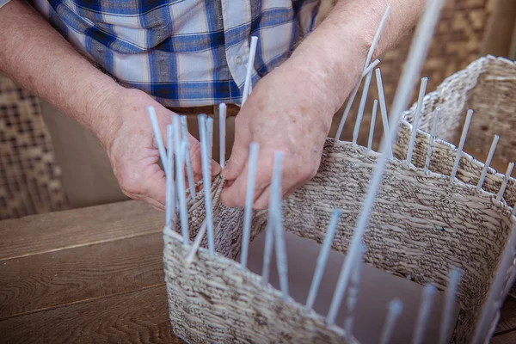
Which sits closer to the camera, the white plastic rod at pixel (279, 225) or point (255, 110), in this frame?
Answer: the white plastic rod at pixel (279, 225)
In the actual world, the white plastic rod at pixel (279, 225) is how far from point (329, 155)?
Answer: 0.192 meters
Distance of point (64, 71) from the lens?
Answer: 0.623 meters
